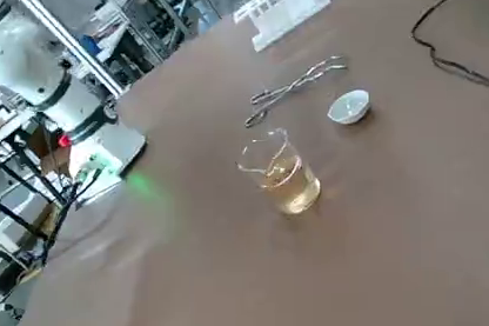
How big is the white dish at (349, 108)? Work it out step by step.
Physical span ≈ 6.5 cm
Edges: (336, 122), (366, 92)
Span in pixels = √((366 - 336)² + (122 - 92)²) = 42 px
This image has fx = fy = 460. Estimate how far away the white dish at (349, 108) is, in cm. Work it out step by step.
Distance from the camera = focal length × physical span / span in pixels = 460 × 6.5 / 42 = 71.2 cm
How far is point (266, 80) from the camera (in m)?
1.008
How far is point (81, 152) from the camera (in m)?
1.079
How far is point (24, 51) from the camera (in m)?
0.913
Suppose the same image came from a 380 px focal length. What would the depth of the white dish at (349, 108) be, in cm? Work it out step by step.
Distance from the camera = focal length × physical span / span in pixels = 380 × 6.5 / 42 = 58.8 cm
